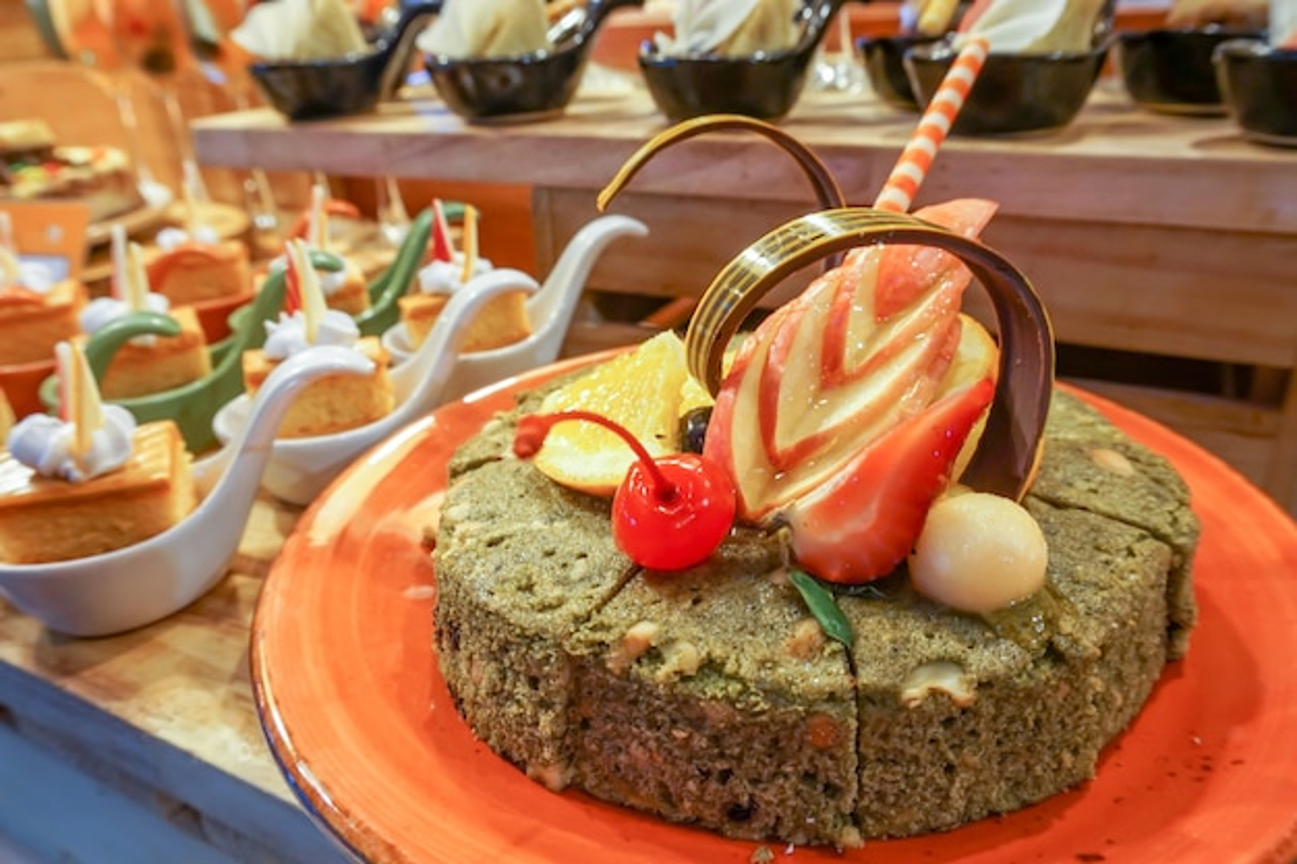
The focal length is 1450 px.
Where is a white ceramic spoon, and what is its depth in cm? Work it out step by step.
Location: (409, 392)
Edge pixels: (264, 483), (533, 280)
Apparent size = √((533 - 264)² + (483 - 280)²) = 337 px
True size ≈ 12.6 cm
Distance from the camera = focal length × true size / apparent size = 1450 × 12.6 / 337 = 54.2 cm
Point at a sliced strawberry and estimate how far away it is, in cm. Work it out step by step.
Location: (885, 492)
Edge pixels: (809, 568), (993, 380)
Apparent size = √((993 - 809)² + (568 - 380)²) = 263 px
True size ≈ 6.4 cm
Distance from the camera = focal length × true size / apparent size = 1450 × 6.4 / 263 = 35.3 cm
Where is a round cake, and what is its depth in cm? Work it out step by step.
Location: (771, 672)
Edge pixels: (442, 659), (1182, 647)
Apparent size = √((1182 - 442)² + (659 - 647)²) = 740 px
True size ≈ 18.1 cm
Distance from the camera = focal length × true size / apparent size = 1450 × 18.1 / 740 = 35.5 cm
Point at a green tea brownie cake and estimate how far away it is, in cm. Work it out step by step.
Location: (819, 556)
Edge pixels: (440, 612), (1192, 512)
Apparent size = √((1192 - 440)² + (612 - 512)²) = 759 px
True size ≈ 19.0 cm
Distance from the camera = focal length × true size / apparent size = 1450 × 19.0 / 759 = 36.3 cm
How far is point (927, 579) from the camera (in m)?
0.354
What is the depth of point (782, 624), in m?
0.352
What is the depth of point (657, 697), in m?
0.346
